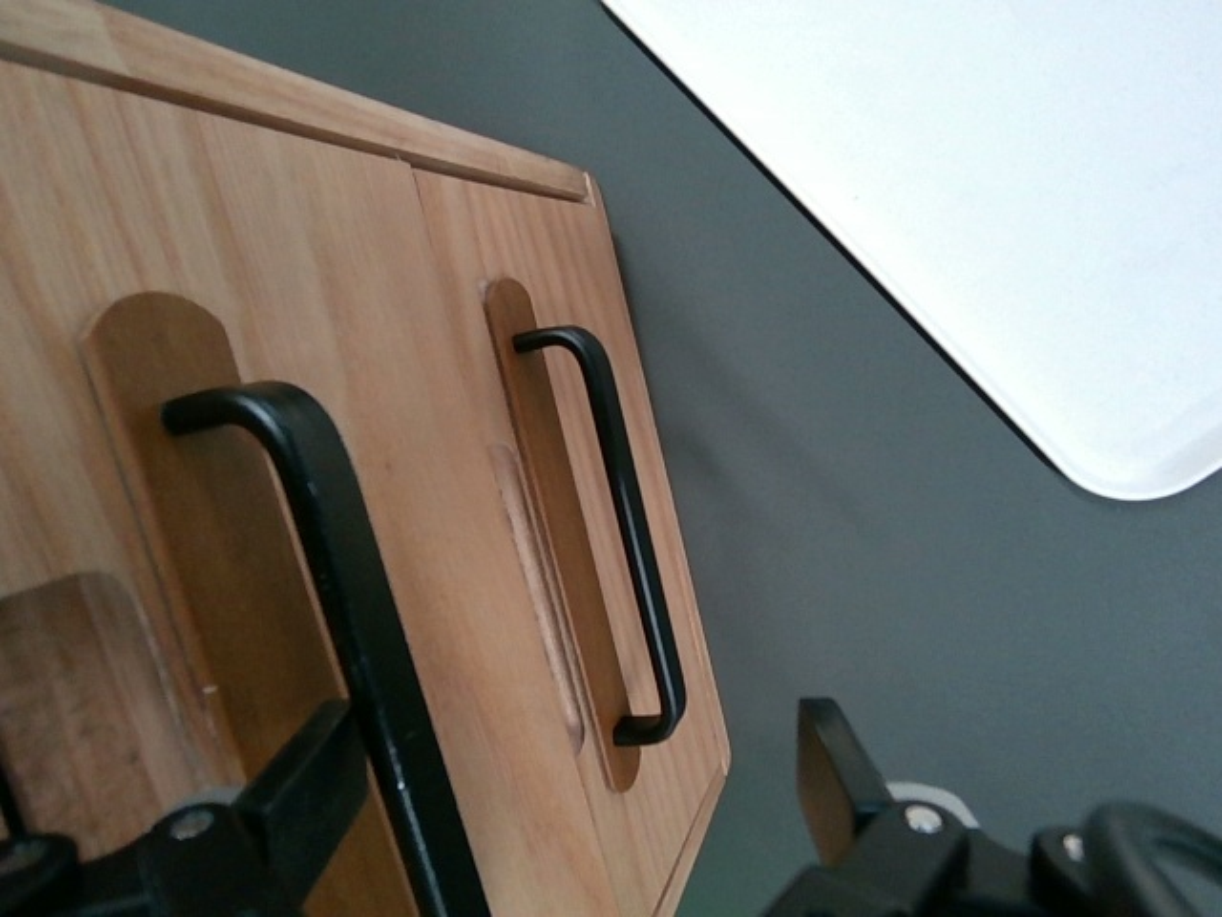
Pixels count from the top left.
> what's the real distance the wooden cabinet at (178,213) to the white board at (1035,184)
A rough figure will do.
13 inches
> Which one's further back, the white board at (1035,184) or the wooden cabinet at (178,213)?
the white board
